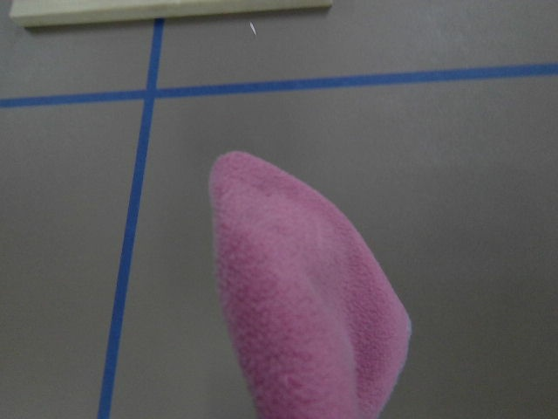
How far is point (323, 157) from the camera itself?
1.067 ft

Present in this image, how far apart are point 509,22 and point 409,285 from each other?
0.23 m

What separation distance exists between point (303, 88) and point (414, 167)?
4.48 inches

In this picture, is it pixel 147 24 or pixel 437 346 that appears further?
pixel 147 24

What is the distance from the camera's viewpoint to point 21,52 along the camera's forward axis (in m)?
0.42

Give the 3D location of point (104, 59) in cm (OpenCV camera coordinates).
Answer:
(-17.1, -14.4, 39.2)

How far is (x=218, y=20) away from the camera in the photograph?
37.7 centimetres

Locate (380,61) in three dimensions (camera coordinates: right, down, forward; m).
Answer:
(0.084, -0.122, 0.335)

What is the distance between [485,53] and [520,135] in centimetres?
7.3

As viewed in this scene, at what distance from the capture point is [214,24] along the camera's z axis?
0.38 m

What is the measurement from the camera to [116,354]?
320 mm

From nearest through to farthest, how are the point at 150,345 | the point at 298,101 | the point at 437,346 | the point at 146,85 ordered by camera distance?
the point at 437,346, the point at 150,345, the point at 298,101, the point at 146,85

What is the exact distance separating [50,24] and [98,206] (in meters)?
0.21

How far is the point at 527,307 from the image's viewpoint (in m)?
0.27

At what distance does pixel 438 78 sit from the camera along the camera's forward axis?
1.057ft

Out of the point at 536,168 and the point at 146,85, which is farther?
the point at 146,85

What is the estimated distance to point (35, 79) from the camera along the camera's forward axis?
15.88 inches

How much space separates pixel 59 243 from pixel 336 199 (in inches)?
9.62

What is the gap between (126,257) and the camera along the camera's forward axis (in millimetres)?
338

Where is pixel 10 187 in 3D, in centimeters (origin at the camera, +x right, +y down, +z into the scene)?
(-25.4, -2.0, 37.9)

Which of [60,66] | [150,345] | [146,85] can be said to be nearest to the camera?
[150,345]

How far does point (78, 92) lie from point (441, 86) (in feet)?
1.08

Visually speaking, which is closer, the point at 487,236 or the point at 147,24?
the point at 487,236
